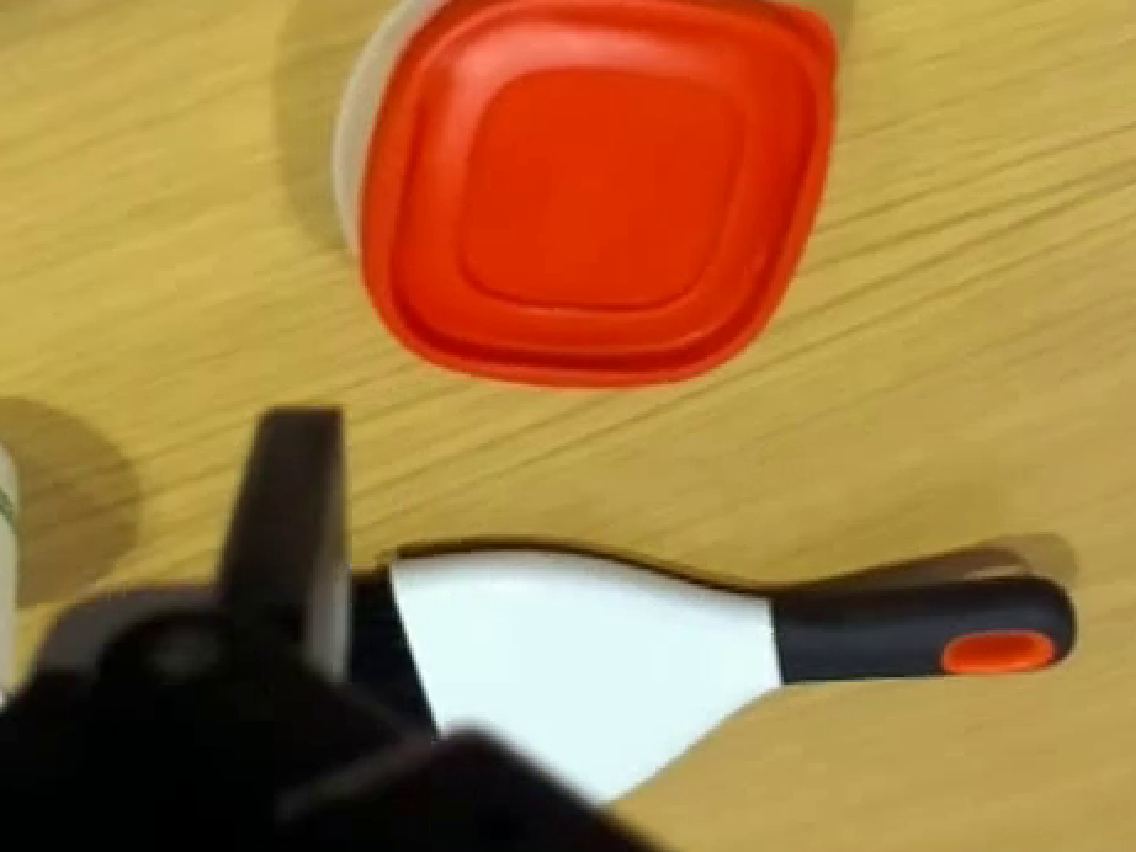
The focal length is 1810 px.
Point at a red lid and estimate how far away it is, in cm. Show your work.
Location: (607, 99)
Edges: (371, 147), (813, 210)
Apparent size = sqrt((813 - 371)^2 + (210 - 147)^2) = 446 px
Real size: about 11.4 cm
Distance from the camera = focal length * real size / apparent size = 1810 * 11.4 / 446 = 46.3 cm
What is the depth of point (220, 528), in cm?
60.6
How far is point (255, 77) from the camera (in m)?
0.504
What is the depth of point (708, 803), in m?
0.744
